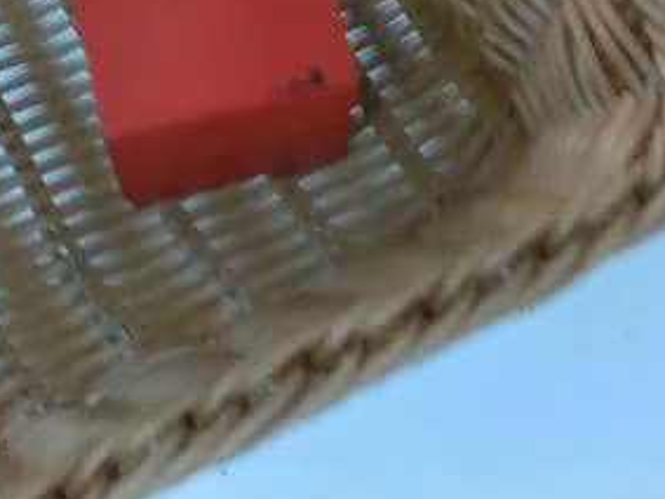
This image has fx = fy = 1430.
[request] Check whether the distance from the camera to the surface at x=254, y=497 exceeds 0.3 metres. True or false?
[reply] true
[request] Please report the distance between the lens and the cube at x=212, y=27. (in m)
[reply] 0.309 metres
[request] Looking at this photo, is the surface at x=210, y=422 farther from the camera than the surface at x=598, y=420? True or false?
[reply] false
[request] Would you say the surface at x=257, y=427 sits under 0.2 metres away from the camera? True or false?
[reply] false
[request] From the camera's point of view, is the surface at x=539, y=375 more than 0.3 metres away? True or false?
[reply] true
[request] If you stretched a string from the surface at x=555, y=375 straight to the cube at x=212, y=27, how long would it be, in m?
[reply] 0.204 metres
